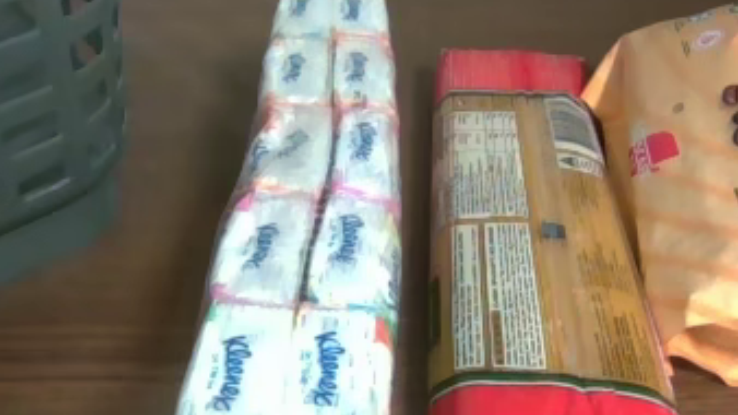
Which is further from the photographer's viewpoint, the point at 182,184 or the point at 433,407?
the point at 182,184

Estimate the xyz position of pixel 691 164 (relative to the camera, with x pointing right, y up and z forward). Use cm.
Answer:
(13.3, 1.7, 30.1)

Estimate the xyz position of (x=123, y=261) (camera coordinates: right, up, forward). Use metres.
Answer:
(-0.110, -0.024, 0.310)

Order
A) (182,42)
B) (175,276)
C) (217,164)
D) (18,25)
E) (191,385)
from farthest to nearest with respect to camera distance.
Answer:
1. (182,42)
2. (217,164)
3. (175,276)
4. (18,25)
5. (191,385)

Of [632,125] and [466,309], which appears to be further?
[632,125]

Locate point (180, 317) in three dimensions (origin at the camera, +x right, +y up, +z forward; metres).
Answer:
(-0.078, -0.046, 0.289)

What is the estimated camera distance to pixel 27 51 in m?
0.237

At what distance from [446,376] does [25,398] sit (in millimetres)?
156

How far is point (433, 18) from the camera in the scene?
1.641ft

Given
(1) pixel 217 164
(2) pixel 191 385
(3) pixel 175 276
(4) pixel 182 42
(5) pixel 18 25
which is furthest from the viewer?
(4) pixel 182 42

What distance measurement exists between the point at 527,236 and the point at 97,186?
0.603 ft

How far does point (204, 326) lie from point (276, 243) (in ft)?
0.130

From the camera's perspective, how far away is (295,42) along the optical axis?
321 mm

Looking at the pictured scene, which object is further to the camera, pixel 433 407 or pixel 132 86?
pixel 132 86

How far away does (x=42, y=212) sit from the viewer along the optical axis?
0.943ft

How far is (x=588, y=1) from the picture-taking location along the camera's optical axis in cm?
53.2

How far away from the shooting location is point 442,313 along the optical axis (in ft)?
0.882

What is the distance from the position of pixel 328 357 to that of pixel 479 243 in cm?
11.0

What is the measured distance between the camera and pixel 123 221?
0.330 meters

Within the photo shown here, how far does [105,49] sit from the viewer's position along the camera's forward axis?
264 mm

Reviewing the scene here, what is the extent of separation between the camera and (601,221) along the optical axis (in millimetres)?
305

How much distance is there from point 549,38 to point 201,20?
0.236 metres

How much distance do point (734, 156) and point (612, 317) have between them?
3.52 inches
